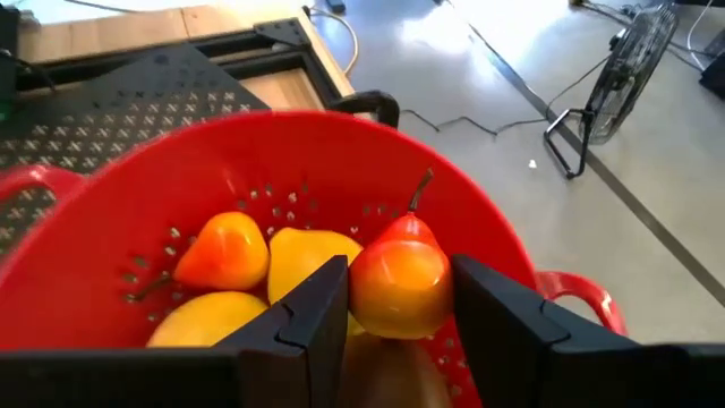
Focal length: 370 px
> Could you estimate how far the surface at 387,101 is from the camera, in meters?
Approximately 0.404 m
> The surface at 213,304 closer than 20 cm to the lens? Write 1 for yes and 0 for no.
1
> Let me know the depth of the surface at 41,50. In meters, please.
Approximately 0.442 m
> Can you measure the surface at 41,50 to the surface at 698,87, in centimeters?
Approximately 274.0 cm
